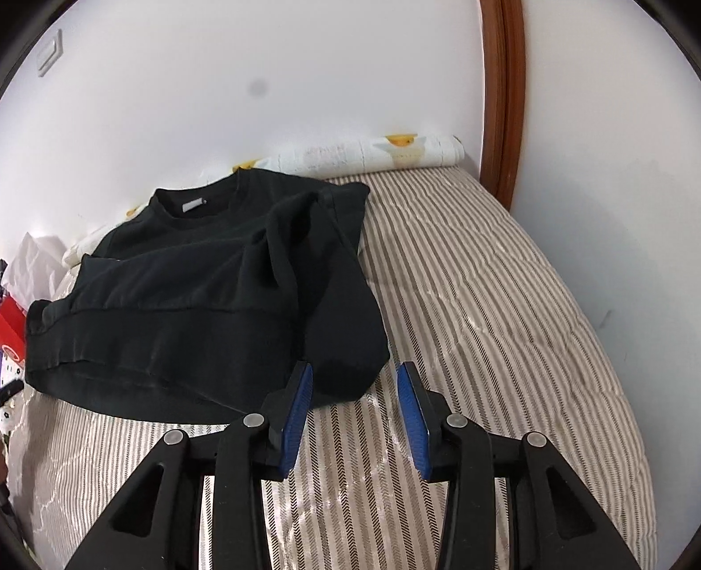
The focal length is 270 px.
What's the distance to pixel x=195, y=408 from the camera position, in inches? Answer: 6.2 inches
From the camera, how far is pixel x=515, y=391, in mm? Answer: 151 millimeters
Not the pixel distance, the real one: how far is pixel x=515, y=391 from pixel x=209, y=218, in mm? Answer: 399 millimeters
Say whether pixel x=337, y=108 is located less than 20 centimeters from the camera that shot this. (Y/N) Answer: N
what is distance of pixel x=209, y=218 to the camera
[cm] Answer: 34.1 centimeters
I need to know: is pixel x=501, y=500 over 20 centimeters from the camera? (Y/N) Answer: N
